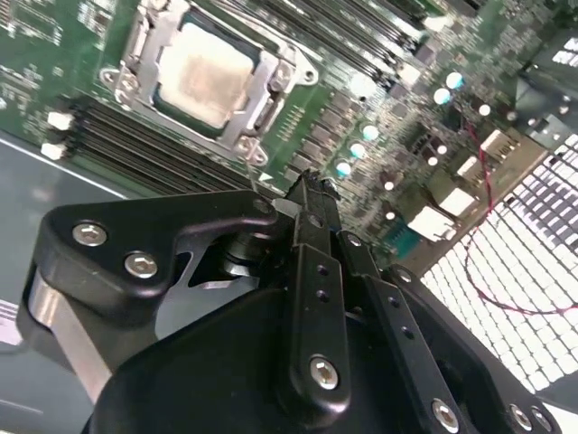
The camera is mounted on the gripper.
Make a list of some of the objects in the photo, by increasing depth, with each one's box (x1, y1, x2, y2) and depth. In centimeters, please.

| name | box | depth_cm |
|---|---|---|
| metal wire mesh | [424, 135, 578, 392] | 16.3 |
| green circuit board | [0, 0, 555, 256] | 18.8 |

